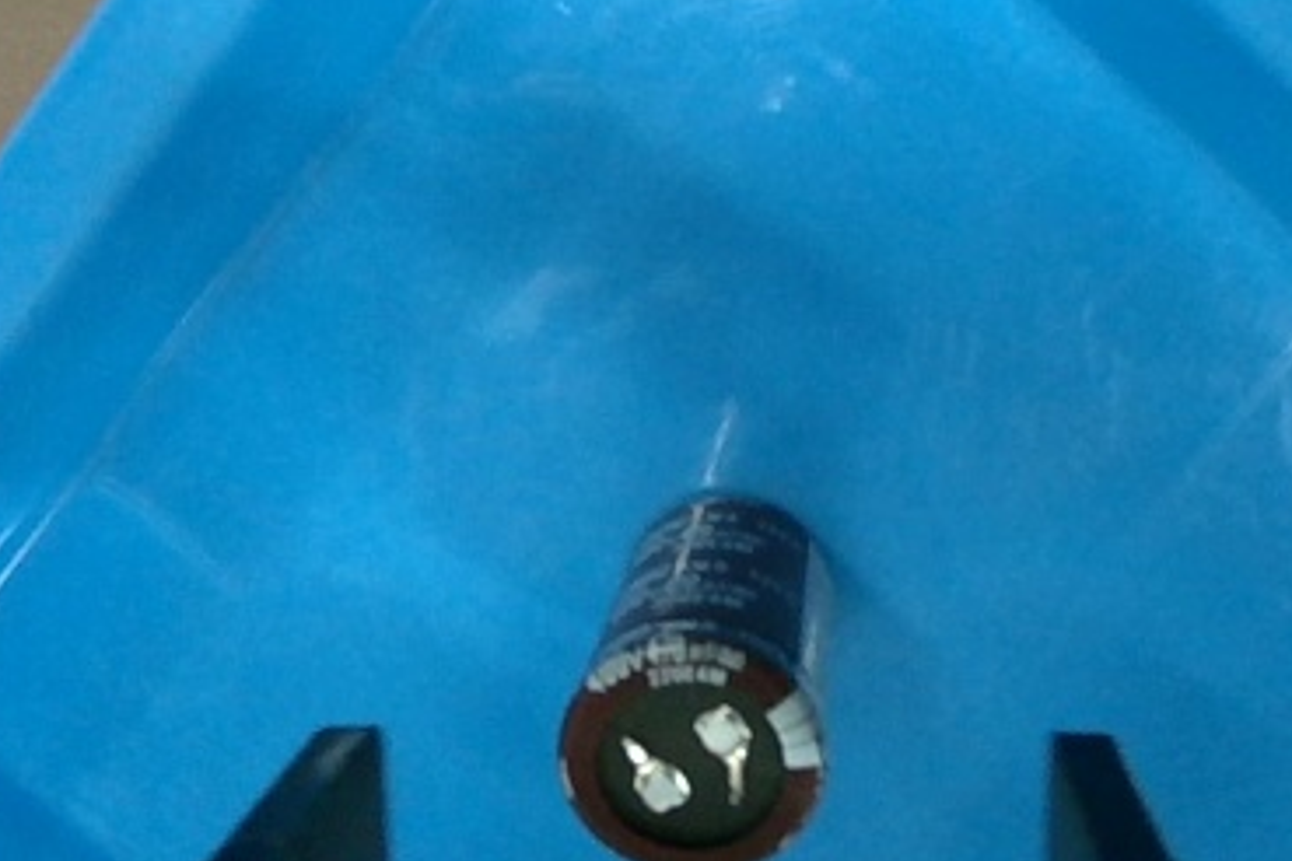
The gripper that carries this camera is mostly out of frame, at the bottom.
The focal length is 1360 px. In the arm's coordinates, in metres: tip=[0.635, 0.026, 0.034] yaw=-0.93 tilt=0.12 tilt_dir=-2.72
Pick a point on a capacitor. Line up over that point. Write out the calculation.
Capacitor: pixel (709, 670)
Where the gripper would land: (713, 828)
Gap right in the picture ~ 0.001 m
Gap up in the picture ~ 0.024 m
Picture right, in the arm's axes = (cos(yaw), sin(yaw)) = (cos(-0.93), sin(-0.93)) = (0.598, -0.802)
Picture up, in the arm's axes = (-sin(yaw), cos(yaw)) = (0.802, 0.598)
Move = gap right * picture right + gap up * picture up = 0.001 * (0.598, -0.802) + 0.024 * (0.802, 0.598) = (0.020, 0.014) m
Goal = tip + move = (0.635, 0.026) + (0.020, 0.014) = (0.655, 0.040) m
Length of the move = sqrt(0.020**2 + 0.014**2) = 0.024 m
Lined up to begin with (within 0.02 m)? 0.024 >= 0.02, so no
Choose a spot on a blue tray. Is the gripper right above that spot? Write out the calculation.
Blue tray: pixel (190, 162)
Where the gripper would land: (713, 828)
Gap right in the picture ~ -0.067 m
Gap up in the picture ~ 0.080 m
Picture right, in the arm's axes = (cos(yaw), sin(yaw)) = (cos(-0.93), sin(-0.93)) = (0.598, -0.802)
Picture up, in the arm's axes = (-sin(yaw), cos(yaw)) = (0.802, 0.598)
Move = gap right * picture right + gap up * picture up = -0.067 * (0.598, -0.802) + 0.080 * (0.802, 0.598) = (0.024, 0.102) m
Goal = tip + move = (0.635, 0.026) + (0.024, 0.102) = (0.659, 0.128) m
Length of the move = sqrt(0.024**2 + 0.102**2) = 0.105 m
Lined up (within 0.02 m)? 0.105 >= 0.02, so no
